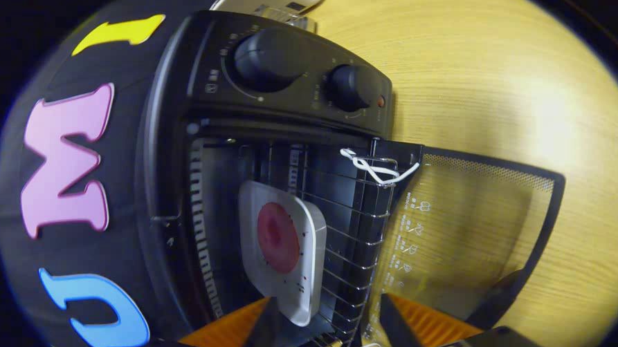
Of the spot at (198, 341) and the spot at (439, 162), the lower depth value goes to the spot at (198, 341).
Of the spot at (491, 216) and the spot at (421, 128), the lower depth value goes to the spot at (491, 216).
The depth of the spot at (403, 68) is 7.6 inches.
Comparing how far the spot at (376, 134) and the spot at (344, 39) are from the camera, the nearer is the spot at (376, 134).
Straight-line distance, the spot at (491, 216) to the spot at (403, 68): 7.2 inches.
